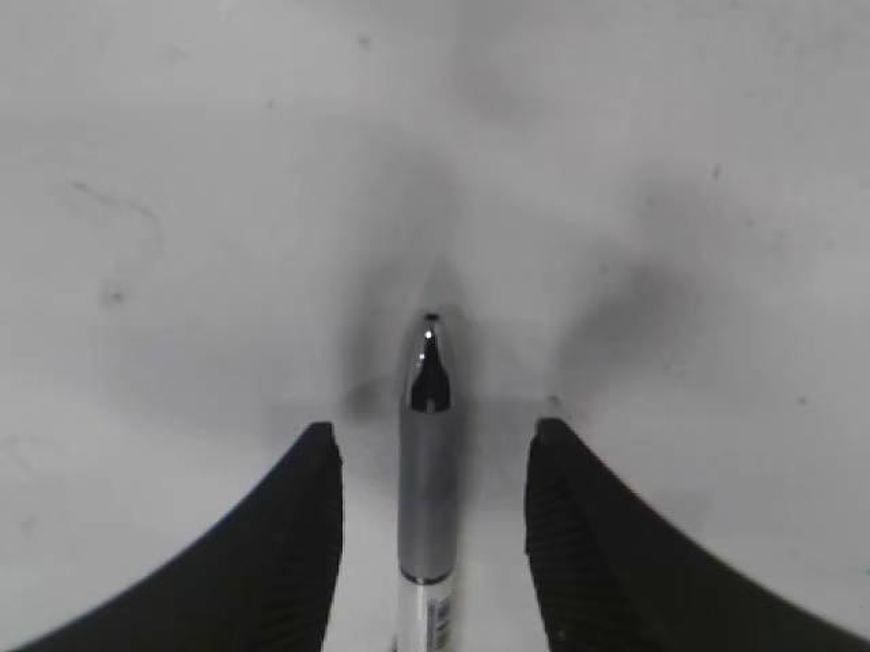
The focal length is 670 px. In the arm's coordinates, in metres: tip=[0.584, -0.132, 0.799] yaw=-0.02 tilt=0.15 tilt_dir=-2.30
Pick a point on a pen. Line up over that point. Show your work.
Pen: at (428, 463)
Where the gripper would land: (431, 440)
Offset right in the picture ≈ -0.001 m
Offset up in the picture ≈ -0.003 m
Picture right, in the arm's axes = (cos(yaw), sin(yaw)) = (cos(-0.02), sin(-0.02)) = (1.000, -0.020)
Picture up, in the arm's axes = (-sin(yaw), cos(yaw)) = (0.020, 1.000)
Move = offset right × picture right + offset up × picture up = -0.001 × (1.000, -0.020) + (-0.003) × (0.020, 1.000) = (-0.001, -0.003) m
Target = tip + move = (0.584, -0.132) + (-0.001, -0.003) = (0.583, -0.135) m
Distance to move = √((-0.001)² + (-0.003)²) = 0.003 m
Lined up already (within 0.02 m)? 0.003 < 0.02, so yes
